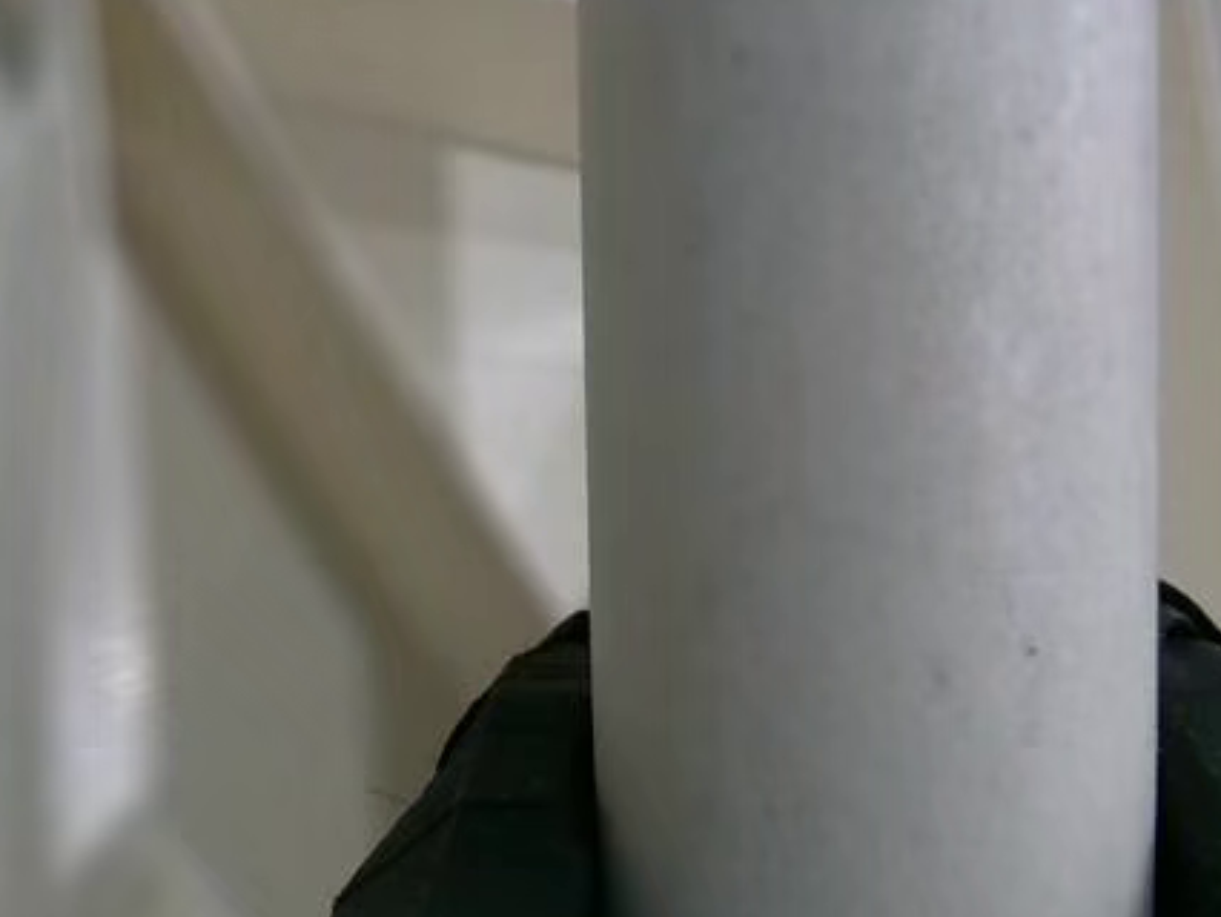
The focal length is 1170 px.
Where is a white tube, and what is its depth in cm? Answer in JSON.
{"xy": [875, 87], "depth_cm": 5.8}
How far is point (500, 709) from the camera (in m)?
0.076
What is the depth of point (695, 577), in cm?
6.1
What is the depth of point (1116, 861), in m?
0.063
